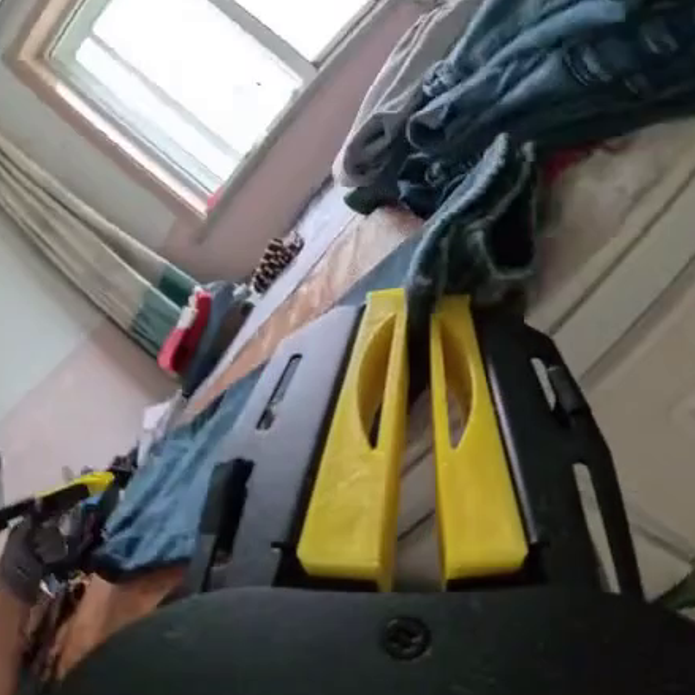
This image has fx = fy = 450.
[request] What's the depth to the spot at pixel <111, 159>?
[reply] 269.4 cm.
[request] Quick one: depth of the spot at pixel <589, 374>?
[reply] 33.1 cm.
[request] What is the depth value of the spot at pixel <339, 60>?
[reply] 234.8 cm.
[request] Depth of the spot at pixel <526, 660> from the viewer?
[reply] 4.3 cm.
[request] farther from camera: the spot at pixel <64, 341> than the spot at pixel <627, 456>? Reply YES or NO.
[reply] YES.
